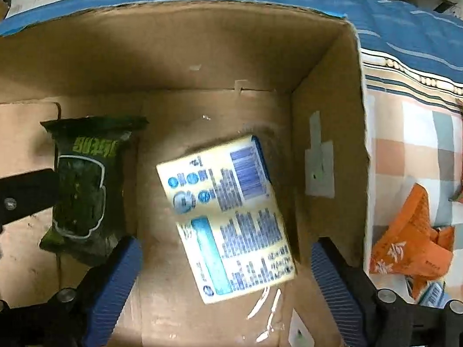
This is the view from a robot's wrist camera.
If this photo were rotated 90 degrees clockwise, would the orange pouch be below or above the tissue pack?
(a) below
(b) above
(a) below
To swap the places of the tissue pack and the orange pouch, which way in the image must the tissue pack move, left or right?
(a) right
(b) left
(a) right
